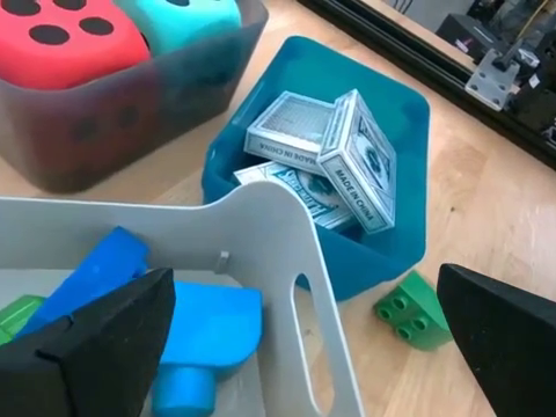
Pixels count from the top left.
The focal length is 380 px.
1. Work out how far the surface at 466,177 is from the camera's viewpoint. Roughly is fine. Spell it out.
Three hundred eighty millimetres
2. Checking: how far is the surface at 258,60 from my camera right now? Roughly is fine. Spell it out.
Three hundred eighty-eight millimetres
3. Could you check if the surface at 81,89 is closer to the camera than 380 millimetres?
Yes
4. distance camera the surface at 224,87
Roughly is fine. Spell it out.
Two hundred ninety-one millimetres
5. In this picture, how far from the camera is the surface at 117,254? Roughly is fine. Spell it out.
One hundred sixty-nine millimetres
